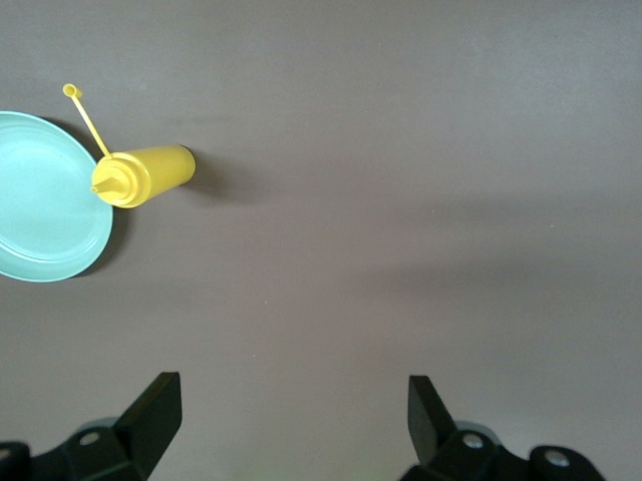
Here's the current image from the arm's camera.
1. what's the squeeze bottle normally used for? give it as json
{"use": "holding and dispensing sauces like mustard"}
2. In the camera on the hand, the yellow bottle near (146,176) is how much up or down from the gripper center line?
96 millimetres up relative to the gripper axis.
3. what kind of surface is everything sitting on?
a plain grey surface
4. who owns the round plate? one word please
unknown
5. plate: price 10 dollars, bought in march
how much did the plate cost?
the plate cost 10 dollars.
